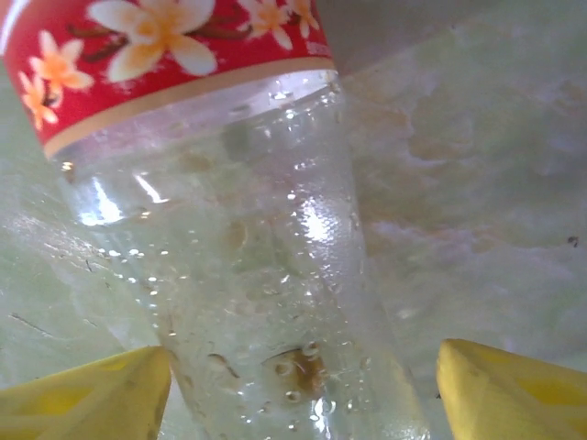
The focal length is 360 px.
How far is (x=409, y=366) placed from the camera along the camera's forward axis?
12.7cm

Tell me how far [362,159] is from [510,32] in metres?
0.055

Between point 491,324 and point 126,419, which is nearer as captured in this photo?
point 126,419

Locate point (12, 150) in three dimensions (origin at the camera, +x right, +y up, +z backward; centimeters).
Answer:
(-8.8, 2.2, -10.9)

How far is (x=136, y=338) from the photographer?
124 millimetres

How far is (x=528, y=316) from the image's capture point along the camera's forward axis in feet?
0.406

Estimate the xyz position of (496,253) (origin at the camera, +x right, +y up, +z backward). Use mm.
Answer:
(67, -11, -118)

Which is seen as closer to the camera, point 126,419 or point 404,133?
point 126,419

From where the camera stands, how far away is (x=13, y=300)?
12.1 cm

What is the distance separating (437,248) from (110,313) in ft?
0.370

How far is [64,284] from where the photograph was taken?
0.392 feet

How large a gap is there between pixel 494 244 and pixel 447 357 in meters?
0.049

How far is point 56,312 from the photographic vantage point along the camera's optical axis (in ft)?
0.400

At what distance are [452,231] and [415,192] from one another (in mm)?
18

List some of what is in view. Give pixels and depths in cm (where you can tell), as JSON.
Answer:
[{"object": "flower-labelled bottle", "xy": [238, 266]}, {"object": "green table", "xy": [477, 165], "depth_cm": 11.1}]

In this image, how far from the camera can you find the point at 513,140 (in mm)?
110

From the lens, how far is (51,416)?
0.199 ft
